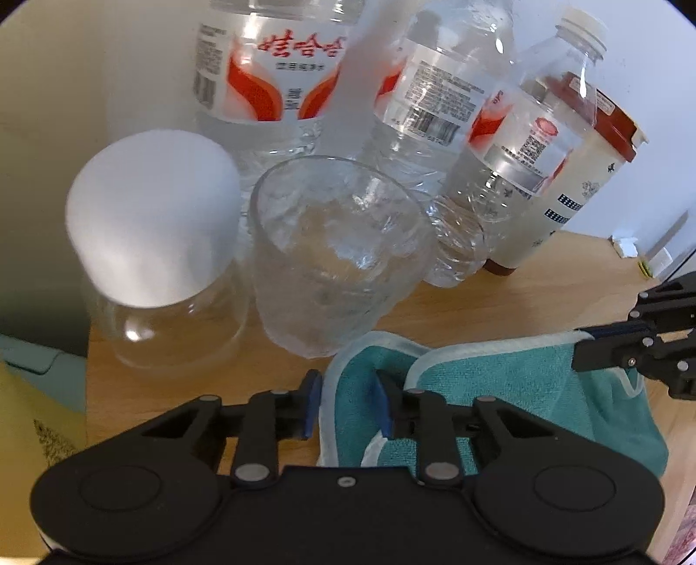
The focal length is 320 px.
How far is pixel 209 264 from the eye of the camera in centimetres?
10.1

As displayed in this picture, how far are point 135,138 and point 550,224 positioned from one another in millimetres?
286

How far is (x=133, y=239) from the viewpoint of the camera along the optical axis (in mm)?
79

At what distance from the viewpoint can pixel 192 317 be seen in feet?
0.402

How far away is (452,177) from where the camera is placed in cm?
18.7

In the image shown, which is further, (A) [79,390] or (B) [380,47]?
(A) [79,390]

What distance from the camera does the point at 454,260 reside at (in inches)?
9.08

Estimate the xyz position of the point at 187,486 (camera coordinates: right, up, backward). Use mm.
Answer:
(-31, -38, -48)

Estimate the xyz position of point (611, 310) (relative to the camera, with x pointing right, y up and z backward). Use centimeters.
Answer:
(36.2, -3.1, -34.7)

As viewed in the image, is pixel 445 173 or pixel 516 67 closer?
pixel 516 67

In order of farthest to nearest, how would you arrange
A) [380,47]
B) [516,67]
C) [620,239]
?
1. [620,239]
2. [380,47]
3. [516,67]

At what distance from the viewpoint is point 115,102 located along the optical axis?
136mm

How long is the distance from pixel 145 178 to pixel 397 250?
11.1cm

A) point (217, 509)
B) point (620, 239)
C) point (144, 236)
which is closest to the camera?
point (217, 509)

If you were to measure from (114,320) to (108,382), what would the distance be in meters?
0.065

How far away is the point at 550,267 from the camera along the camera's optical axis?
0.345m

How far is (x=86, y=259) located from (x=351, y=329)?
120 mm

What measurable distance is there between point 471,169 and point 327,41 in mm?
114

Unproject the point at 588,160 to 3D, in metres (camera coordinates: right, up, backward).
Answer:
(0.173, 0.094, -0.178)

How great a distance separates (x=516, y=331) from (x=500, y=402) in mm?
199

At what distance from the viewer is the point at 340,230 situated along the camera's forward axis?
0.159m

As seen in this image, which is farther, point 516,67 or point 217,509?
point 516,67

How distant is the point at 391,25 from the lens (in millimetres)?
147
